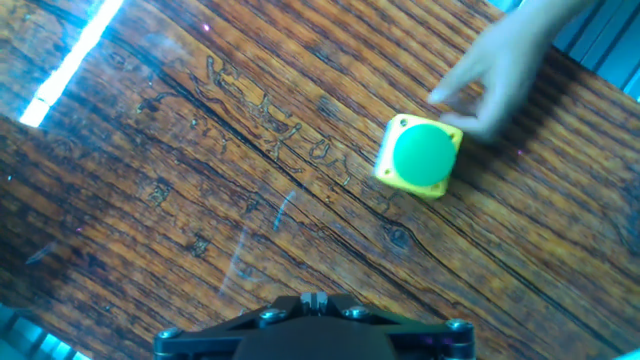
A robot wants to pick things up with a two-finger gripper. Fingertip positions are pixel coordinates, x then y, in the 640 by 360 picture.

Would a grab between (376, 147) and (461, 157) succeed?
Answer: Yes

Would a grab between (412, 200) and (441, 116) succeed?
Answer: Yes

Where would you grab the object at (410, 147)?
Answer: [[376, 142], [455, 167]]

